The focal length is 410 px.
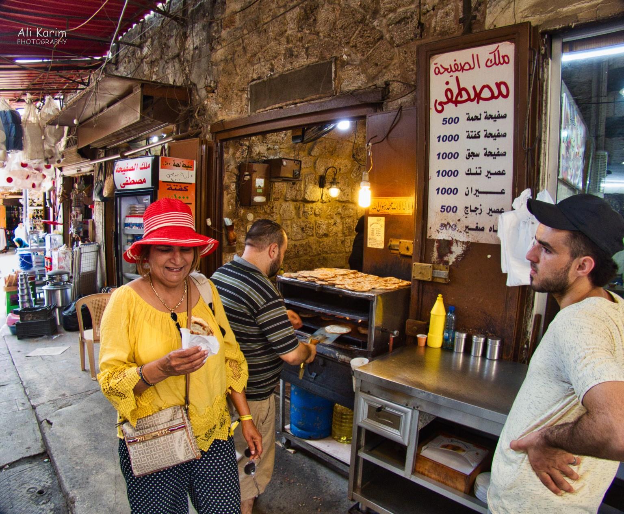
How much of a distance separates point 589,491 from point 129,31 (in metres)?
8.96

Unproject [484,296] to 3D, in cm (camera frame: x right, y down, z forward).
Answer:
(130, 30, 305)

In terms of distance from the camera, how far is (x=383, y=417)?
8.83 ft

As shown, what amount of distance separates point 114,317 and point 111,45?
18.4ft

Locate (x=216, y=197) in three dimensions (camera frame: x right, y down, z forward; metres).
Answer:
(-1.30, -0.81, 5.54)

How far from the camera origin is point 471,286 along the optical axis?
3113 millimetres

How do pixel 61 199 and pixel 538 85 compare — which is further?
pixel 61 199

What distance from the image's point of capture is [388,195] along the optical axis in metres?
3.79

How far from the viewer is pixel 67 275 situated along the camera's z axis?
8312mm

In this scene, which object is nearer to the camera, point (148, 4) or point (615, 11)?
point (615, 11)

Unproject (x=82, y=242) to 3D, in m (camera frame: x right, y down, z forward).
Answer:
(-5.71, -0.36, 10.08)

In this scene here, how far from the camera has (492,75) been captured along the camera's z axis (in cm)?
289

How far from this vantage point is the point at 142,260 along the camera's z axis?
213 cm

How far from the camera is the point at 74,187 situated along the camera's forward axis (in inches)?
428

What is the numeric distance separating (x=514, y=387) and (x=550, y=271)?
3.83 ft

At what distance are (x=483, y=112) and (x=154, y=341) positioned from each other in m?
2.68

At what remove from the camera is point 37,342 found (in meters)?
7.09

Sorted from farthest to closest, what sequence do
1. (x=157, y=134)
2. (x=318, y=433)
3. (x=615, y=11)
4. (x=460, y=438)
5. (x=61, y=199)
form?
(x=61, y=199) → (x=157, y=134) → (x=318, y=433) → (x=460, y=438) → (x=615, y=11)

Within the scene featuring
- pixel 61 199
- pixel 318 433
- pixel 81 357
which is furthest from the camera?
pixel 61 199

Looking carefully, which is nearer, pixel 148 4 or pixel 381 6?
pixel 381 6

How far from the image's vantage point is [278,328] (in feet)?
8.79

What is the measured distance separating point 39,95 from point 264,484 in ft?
41.6

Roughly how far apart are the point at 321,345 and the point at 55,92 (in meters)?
11.5
